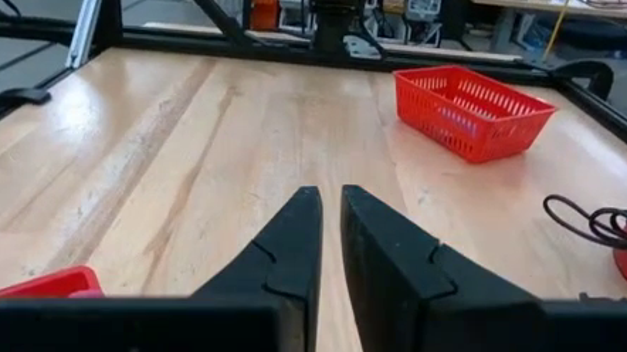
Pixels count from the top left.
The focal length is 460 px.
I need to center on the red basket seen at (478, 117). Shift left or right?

right

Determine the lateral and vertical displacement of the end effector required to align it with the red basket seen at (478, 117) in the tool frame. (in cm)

18.0 cm to the right, 9.5 cm down

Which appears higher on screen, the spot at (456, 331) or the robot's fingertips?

the robot's fingertips

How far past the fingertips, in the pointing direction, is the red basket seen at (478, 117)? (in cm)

33.3 cm

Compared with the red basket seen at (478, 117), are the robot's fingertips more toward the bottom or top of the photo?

bottom

